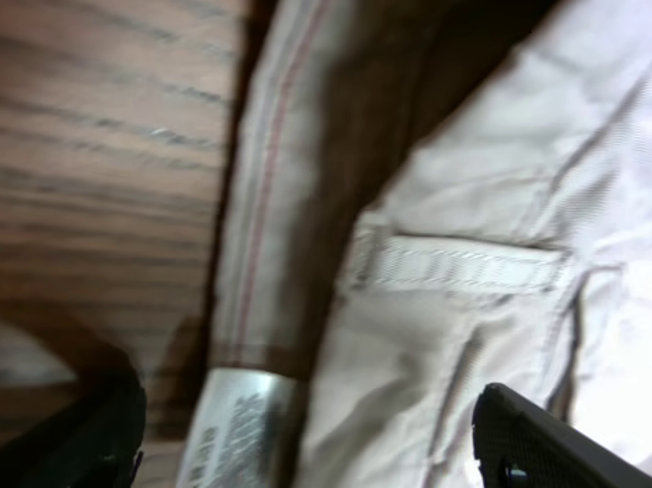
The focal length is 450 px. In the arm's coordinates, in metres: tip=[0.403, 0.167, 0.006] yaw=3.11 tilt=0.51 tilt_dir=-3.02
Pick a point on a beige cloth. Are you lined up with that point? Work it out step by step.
Beige cloth: pixel (409, 64)
Where the gripper would land: (270, 352)
Error right in the picture ≈ 0.039 m
Error up in the picture ≈ 0.066 m
Picture right, in the arm's axes = (cos(yaw), sin(yaw)) = (cos(3.11), sin(3.11)) = (-1.000, 0.032)
Picture up, in the arm's axes = (-sin(yaw), cos(yaw)) = (-0.032, -1.000)
Move = error right × picture right + error up × picture up = 0.039 × (-1.000, 0.032) + 0.066 × (-0.032, -1.000) = (-0.041, -0.065) m
Goal = tip + move = (0.403, 0.167) + (-0.041, -0.065) = (0.362, 0.102) m
Distance to move = √((-0.041)² + (-0.065)²) = 0.077 m
Lined up (within 0.02 m)? 0.077 ≥ 0.02, so no
